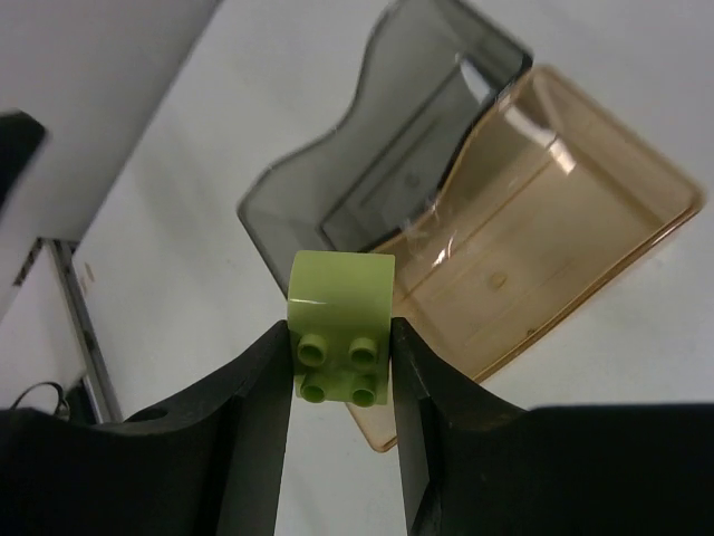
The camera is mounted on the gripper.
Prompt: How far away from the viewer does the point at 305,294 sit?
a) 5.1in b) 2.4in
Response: a

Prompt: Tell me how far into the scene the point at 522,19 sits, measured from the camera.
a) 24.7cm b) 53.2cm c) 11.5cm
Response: a

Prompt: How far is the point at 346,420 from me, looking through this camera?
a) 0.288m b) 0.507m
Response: a

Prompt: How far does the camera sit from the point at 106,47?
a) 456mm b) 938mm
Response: a

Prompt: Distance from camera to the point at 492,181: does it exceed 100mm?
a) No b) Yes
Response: b

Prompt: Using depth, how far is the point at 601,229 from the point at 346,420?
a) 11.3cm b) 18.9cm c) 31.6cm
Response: b

